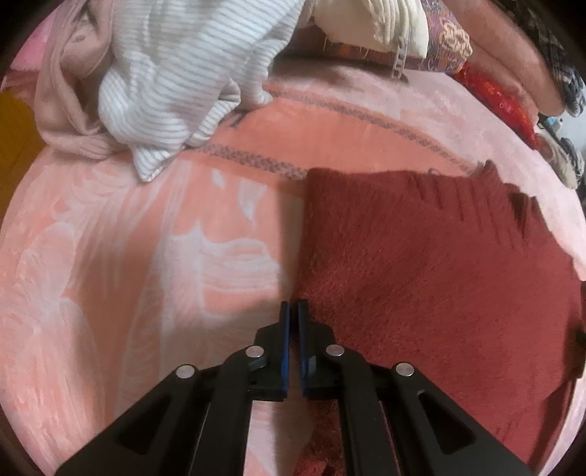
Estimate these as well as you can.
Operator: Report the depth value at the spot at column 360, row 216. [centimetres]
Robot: 13.2 centimetres
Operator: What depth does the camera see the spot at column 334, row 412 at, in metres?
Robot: 0.094 metres
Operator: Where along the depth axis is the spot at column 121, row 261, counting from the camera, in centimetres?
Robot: 13.2 centimetres
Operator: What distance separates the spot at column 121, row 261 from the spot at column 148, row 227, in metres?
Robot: 0.033 metres
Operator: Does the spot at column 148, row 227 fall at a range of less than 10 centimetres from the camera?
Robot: no
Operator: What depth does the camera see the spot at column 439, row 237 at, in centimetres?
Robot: 12.7 centimetres
